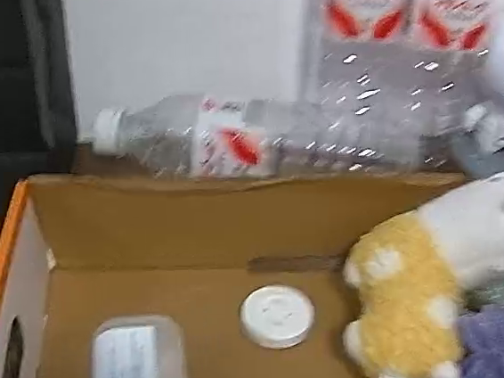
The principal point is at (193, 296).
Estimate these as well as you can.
1. so where's the white round lid relative to the camera? x, y, z please, in centimetres, axes x forward, y right, z up.
[38.1, 5.2, -1.9]
2. From the gripper camera's point of view, where exactly is the yellow-and-white plush toy? Please answer with x, y, z in centimetres using the axes x forward, y right, z up.
[33.3, 13.3, 0.8]
